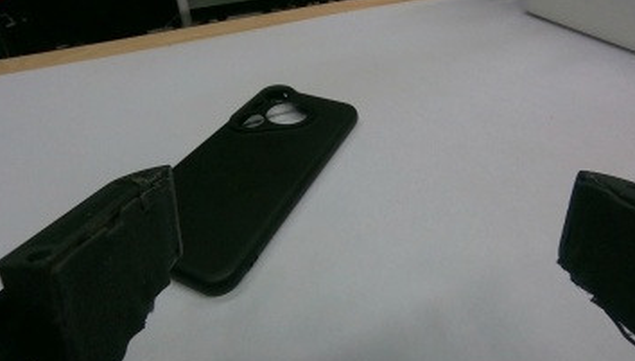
In camera coordinates, the black phone case at (260, 180) has a depth of 219 mm.
In camera coordinates, the spot at pixel (490, 65) has a depth of 342 mm.
In camera coordinates, the spot at pixel (420, 263) has a depth of 187 mm.
In camera coordinates, the spot at pixel (33, 124) has a depth of 287 mm.
In camera coordinates, the spot at pixel (553, 306) has a depth of 167 mm.
In camera coordinates, the spot at pixel (260, 142) has a depth of 246 mm.
